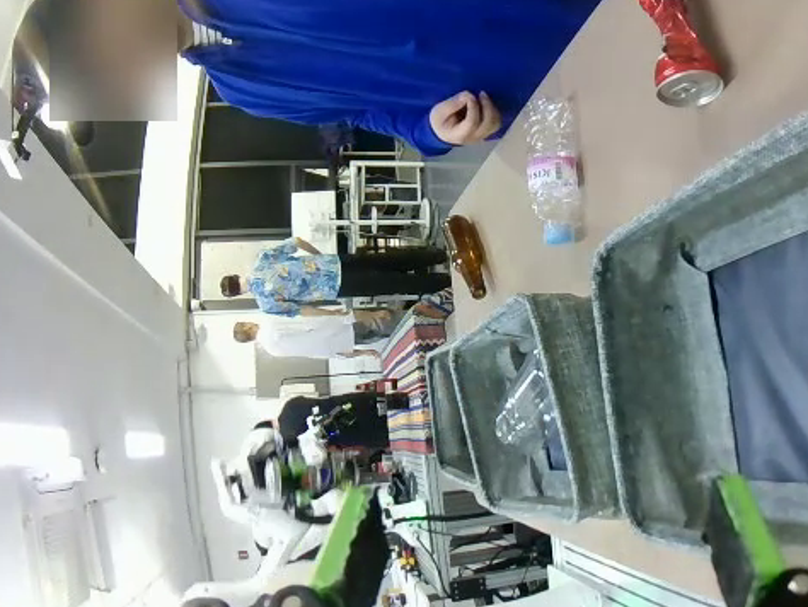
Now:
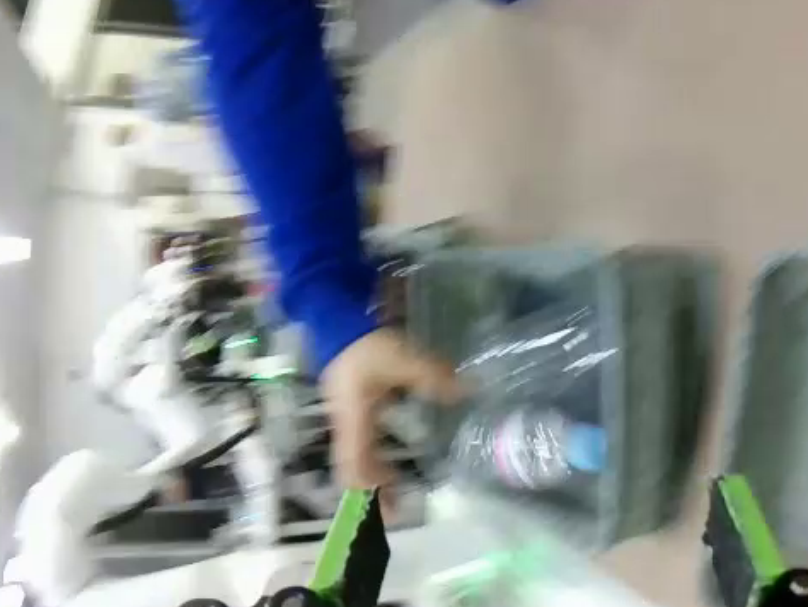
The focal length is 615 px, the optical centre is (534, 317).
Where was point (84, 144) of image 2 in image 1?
[214, 343]
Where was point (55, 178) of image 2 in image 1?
[193, 377]
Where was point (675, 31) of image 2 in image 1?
[578, 127]
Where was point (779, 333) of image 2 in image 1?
[641, 310]
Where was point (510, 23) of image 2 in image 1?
[498, 159]
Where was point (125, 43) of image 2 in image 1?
[232, 248]
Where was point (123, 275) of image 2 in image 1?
hidden
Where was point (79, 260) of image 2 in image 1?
[225, 450]
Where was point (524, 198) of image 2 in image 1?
[529, 290]
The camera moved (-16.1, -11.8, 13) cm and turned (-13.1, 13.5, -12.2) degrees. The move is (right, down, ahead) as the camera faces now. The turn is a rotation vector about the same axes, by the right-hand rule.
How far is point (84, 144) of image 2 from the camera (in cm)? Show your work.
Same point in image 1: (214, 343)
Lens distortion: too large to triangulate
Depth by eye ~ 389.5 cm
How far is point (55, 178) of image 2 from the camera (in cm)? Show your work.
Same point in image 1: (193, 377)
Lens distortion: too large to triangulate
Depth by eye ~ 381.1 cm
